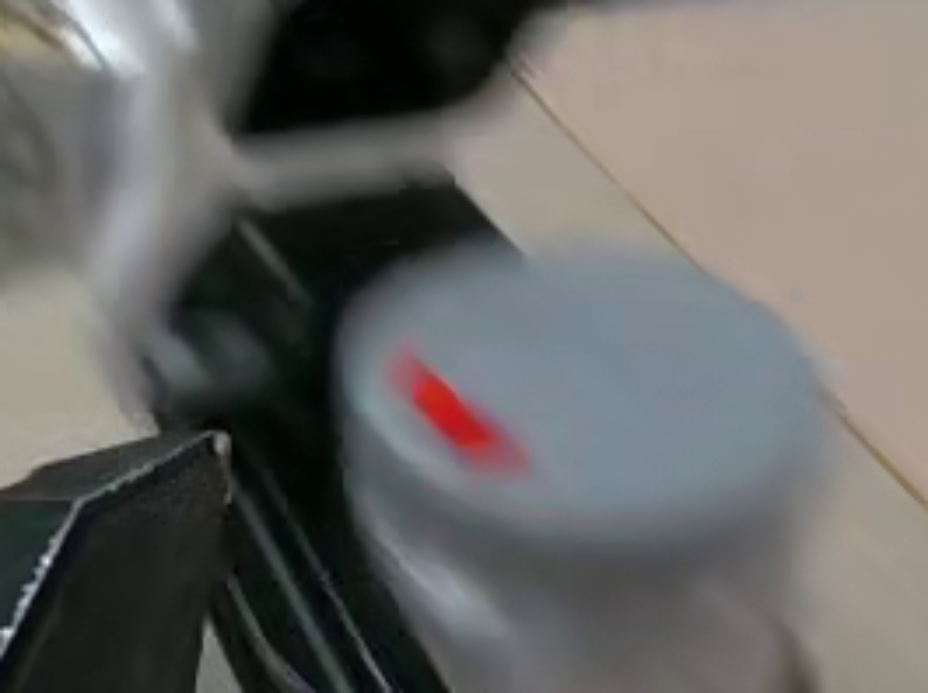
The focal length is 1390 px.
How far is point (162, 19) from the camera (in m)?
0.180
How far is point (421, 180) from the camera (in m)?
0.206
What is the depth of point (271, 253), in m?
0.185
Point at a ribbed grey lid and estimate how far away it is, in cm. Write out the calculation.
Pixel: (593, 400)
Endpoints: (343, 394), (819, 407)
Span in the image = √((819 − 343)² + (407 − 394)²) = 476 px
Real span ≈ 4.7 cm
Depth = focal length × real span / span in the image = 1390 × 4.7 / 476 = 13.7 cm
